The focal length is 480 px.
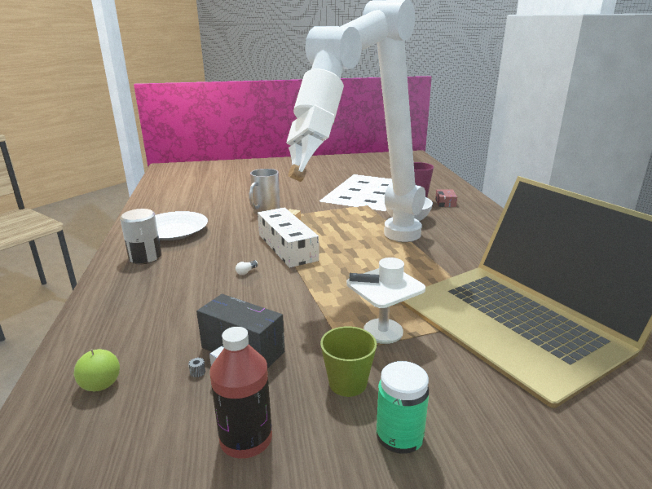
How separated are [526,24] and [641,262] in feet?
4.80

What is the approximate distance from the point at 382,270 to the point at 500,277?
335mm

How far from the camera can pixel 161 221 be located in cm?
129.1

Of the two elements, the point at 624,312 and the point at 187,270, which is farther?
the point at 187,270

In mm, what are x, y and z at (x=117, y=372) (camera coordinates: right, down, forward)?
(-313, 192, 718)

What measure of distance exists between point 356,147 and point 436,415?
1.43m

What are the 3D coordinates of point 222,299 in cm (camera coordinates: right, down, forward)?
(-17.6, 9.3, 80.8)

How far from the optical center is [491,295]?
3.050ft

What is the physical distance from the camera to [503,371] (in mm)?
738

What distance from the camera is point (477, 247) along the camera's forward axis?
1.16 meters

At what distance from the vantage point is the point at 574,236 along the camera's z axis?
0.89m

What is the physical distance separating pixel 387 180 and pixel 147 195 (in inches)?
31.08

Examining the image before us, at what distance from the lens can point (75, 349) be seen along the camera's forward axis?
0.81 metres

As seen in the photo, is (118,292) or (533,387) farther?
(118,292)

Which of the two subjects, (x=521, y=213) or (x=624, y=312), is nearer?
(x=624, y=312)

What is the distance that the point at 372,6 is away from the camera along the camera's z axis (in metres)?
0.91

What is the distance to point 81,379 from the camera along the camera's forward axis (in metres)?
0.69
